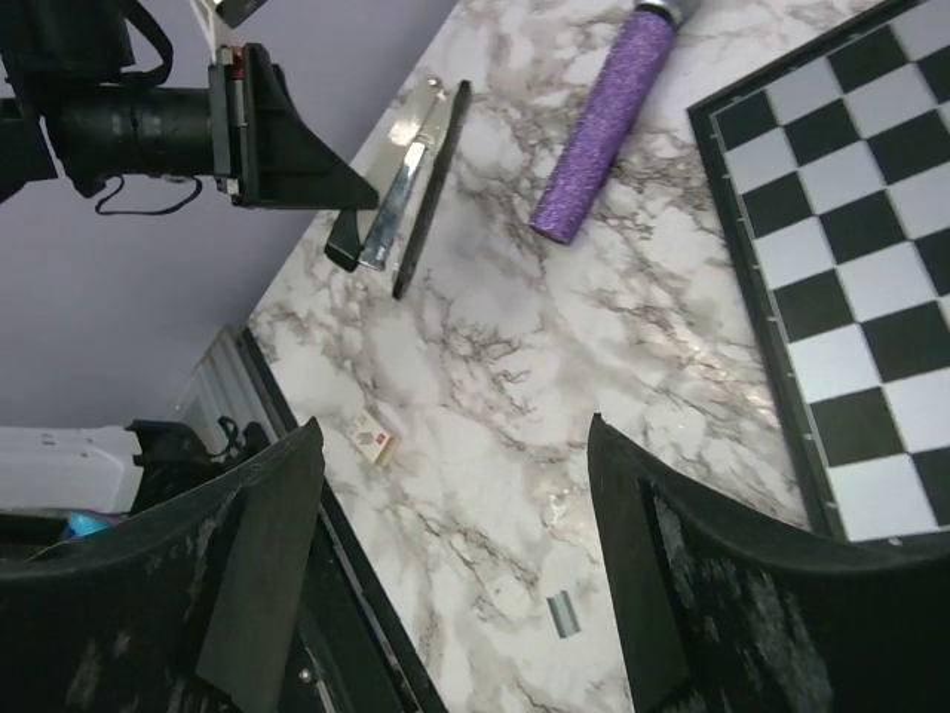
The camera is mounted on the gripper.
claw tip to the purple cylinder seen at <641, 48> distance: 40.6 centimeters.
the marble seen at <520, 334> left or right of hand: Right.
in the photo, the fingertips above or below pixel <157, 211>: Below.
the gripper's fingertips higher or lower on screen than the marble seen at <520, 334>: Lower.
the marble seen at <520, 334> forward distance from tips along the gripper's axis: 23.9 centimeters.
